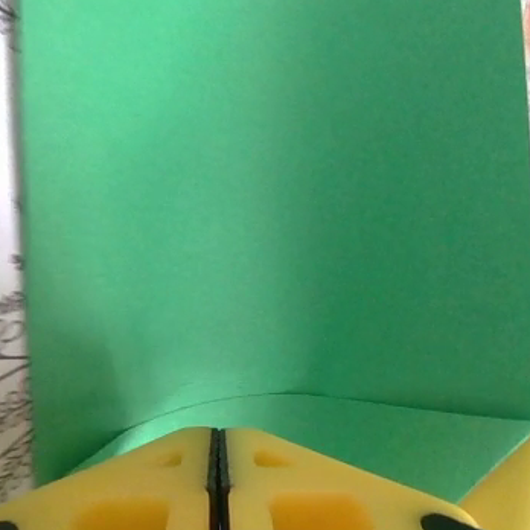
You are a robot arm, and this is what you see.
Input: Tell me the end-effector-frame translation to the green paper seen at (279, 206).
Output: right 0.011 metres / up 0.028 metres / forward 0.033 metres
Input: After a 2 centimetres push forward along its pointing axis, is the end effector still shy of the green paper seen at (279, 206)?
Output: yes
